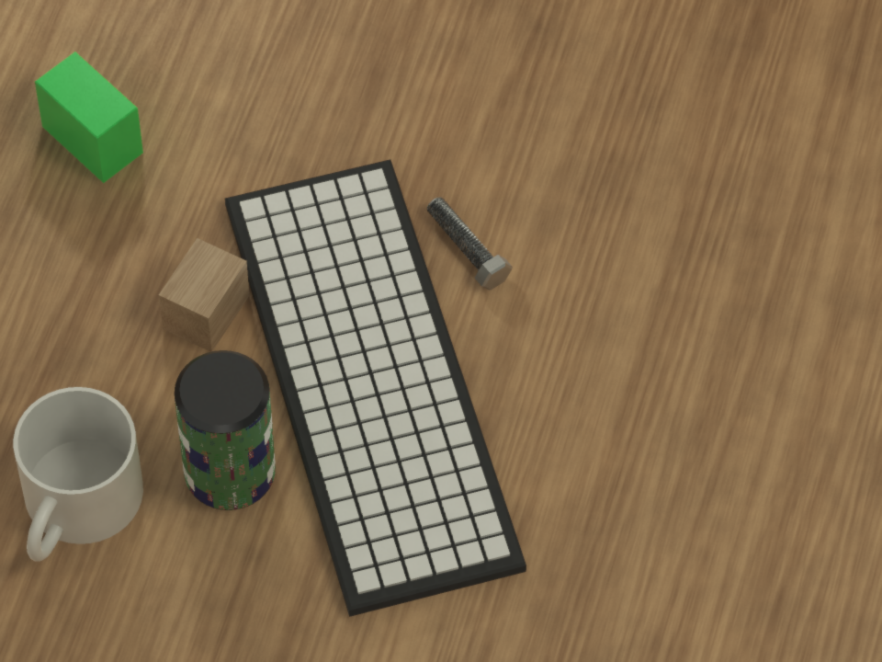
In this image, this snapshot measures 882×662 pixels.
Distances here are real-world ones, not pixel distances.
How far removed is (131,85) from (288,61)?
0.405ft

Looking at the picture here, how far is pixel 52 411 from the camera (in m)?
2.36

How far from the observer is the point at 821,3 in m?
2.62

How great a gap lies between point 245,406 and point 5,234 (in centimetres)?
31.5

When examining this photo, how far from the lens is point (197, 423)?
2.28 metres

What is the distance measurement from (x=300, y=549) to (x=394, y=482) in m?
0.08

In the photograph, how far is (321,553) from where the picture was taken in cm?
236.8

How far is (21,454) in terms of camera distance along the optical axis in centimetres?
234.9

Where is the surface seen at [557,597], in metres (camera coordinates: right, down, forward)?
(0.082, 0.188, 2.352)

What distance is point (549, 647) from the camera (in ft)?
7.65

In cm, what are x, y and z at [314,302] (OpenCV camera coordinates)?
(-9.3, -2.1, 245.5)

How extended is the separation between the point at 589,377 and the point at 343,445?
193 mm

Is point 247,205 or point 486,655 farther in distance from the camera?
point 247,205

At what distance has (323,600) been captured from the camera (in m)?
2.35

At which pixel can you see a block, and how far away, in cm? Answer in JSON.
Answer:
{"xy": [204, 294], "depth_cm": 242.0}

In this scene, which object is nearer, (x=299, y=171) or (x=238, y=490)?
(x=238, y=490)

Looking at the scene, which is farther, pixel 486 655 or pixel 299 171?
pixel 299 171

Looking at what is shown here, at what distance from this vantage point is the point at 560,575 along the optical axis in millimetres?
2361

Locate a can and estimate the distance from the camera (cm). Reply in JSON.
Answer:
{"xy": [225, 429], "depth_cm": 228.2}
